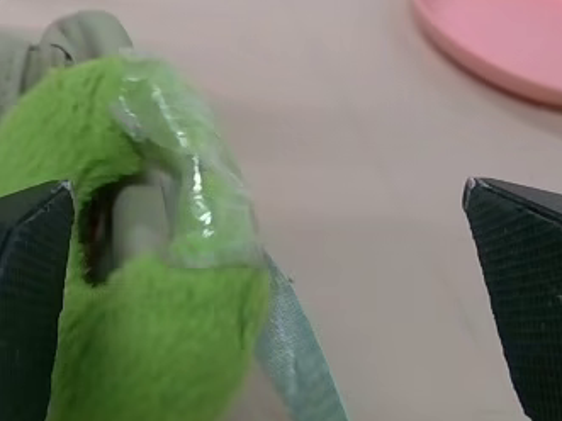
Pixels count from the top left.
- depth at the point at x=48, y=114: 12.4 centimeters
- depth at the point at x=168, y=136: 12.2 centimeters
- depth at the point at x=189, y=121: 12.5 centimeters
